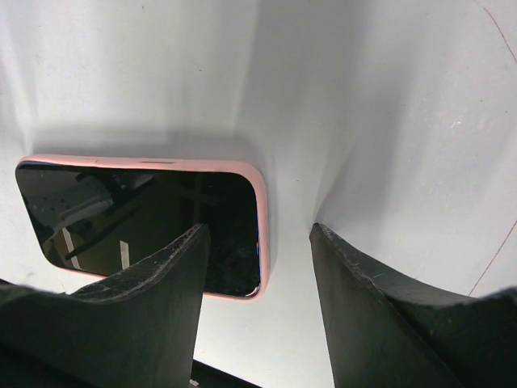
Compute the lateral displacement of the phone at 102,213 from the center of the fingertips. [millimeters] 87 millimeters to the left
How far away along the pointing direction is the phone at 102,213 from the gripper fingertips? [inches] 0.8 inches
